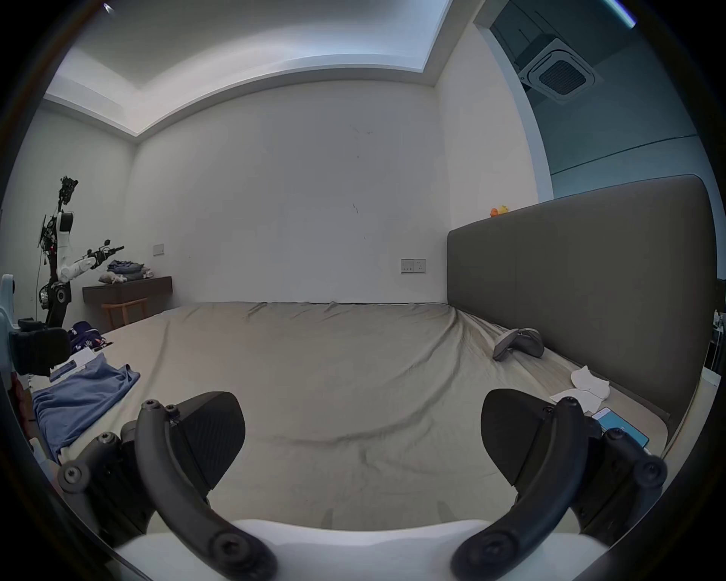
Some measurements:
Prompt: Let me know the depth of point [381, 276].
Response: About 144.7 centimetres

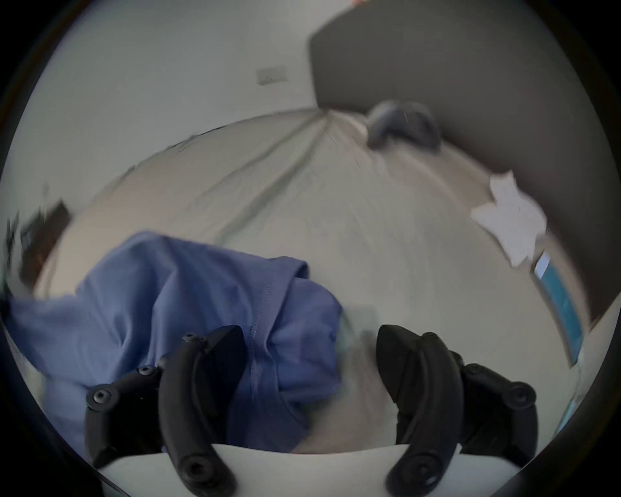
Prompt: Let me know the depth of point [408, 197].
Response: About 20.5 centimetres

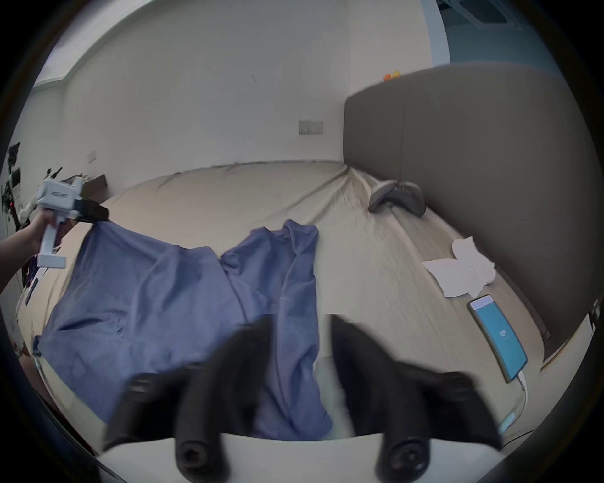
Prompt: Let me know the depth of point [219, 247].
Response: About 33.7 centimetres

